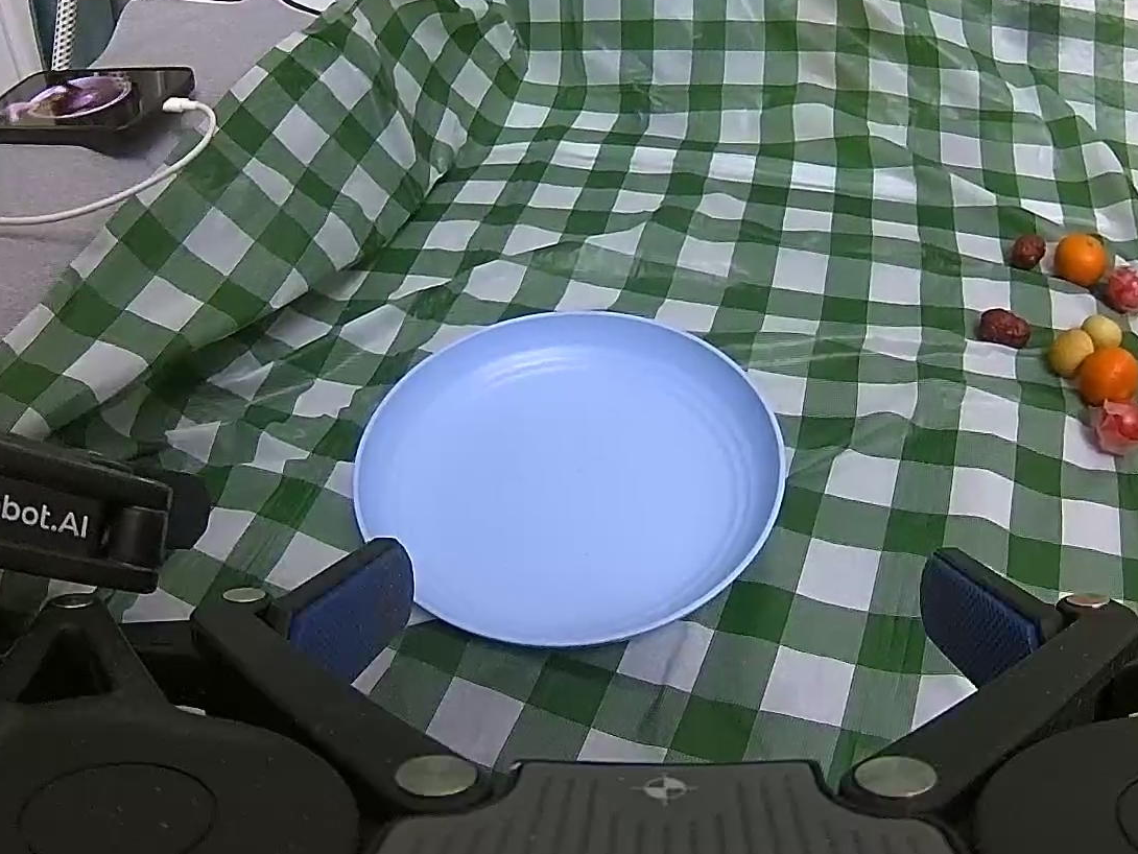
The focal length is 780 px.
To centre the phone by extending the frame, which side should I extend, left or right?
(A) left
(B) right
(A) left
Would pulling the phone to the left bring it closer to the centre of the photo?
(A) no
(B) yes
(A) no
